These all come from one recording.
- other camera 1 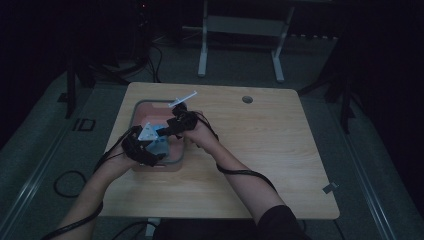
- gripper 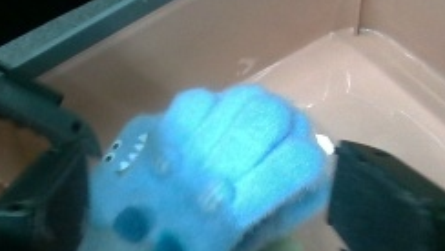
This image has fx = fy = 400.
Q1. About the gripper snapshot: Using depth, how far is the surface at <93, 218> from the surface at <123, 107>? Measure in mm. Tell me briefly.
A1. Roughly 94 millimetres.

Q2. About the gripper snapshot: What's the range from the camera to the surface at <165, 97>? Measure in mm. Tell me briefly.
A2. The camera is 236 millimetres from the surface at <165, 97>.

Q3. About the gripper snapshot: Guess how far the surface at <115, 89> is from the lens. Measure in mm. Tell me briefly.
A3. That's 215 millimetres.

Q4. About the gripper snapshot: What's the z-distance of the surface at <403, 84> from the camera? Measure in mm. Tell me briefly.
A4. The surface at <403, 84> sits about 236 millimetres away.

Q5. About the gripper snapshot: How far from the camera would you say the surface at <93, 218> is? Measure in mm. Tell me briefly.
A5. 144 millimetres, roughly.

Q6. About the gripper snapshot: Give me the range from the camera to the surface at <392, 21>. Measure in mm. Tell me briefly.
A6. It's about 244 millimetres away.

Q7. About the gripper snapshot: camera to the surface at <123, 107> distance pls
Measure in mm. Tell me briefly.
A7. About 226 millimetres.

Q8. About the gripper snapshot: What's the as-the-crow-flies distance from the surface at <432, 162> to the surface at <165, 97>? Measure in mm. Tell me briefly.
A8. Best guess: 144 millimetres.

